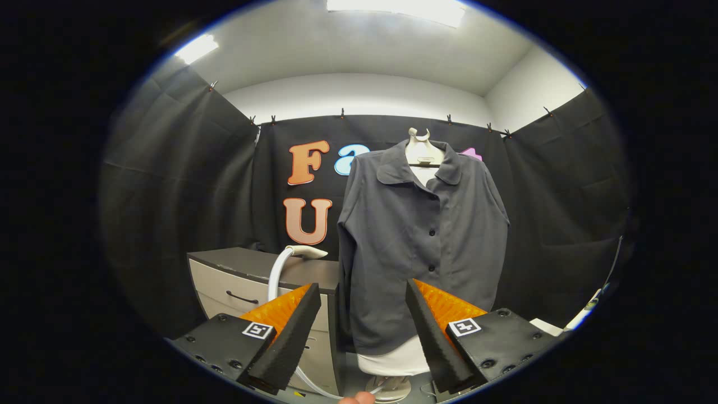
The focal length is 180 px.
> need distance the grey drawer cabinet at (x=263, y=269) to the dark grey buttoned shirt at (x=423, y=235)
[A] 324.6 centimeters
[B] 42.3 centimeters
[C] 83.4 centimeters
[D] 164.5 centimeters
[B]
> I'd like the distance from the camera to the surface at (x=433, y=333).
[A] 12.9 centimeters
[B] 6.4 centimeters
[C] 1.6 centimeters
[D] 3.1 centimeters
[B]
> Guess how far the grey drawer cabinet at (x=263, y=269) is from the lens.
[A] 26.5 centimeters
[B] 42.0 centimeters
[B]
